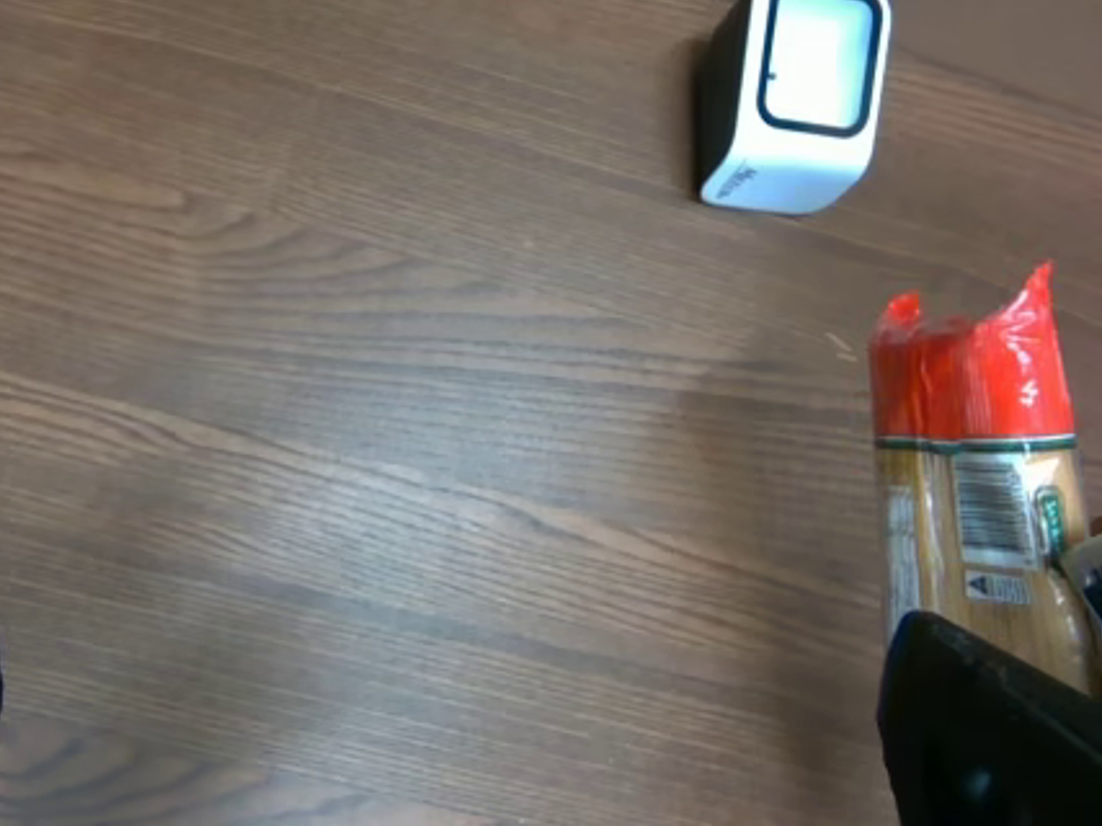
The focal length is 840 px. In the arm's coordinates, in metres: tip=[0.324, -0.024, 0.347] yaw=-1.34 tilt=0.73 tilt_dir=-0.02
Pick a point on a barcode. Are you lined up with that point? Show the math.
Barcode: at (992, 517)
Going straight down, the gripper lands at: (277, 590)
Gap right in the picture ≈ 0.257 m
Gap up in the picture ≈ 0.031 m
Picture right, in the arm's axes = (cos(yaw), sin(yaw)) = (cos(-1.34), sin(-1.34)) = (0.229, -0.973)
Picture up, in the arm's axes = (-sin(yaw), cos(yaw)) = (0.973, 0.229)
Move = gap right × picture right + gap up × picture up = 0.257 × (0.229, -0.973) + 0.031 × (0.973, 0.229) = (0.089, -0.243) m
Target = tip + move = (0.324, -0.024) + (0.089, -0.243) = (0.413, -0.267) m
Distance to move = √(0.089² + (-0.243)²) = 0.259 m
Lined up (within 0.02 m)? 0.259 ≥ 0.02, so no
